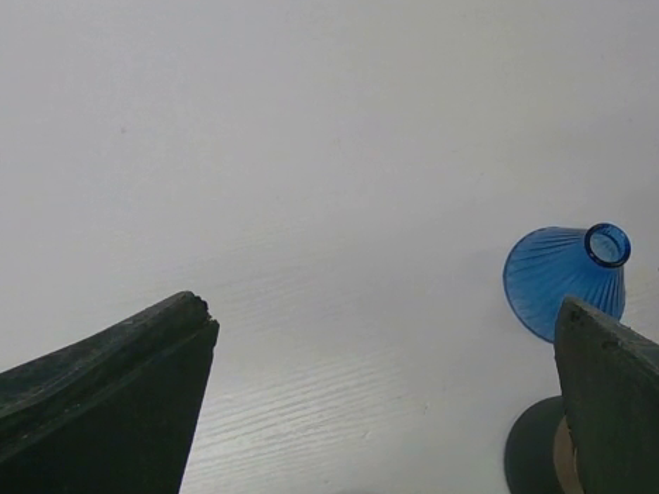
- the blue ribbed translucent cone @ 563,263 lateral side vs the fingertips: Right.
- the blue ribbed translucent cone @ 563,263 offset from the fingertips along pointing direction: 16.4 cm.
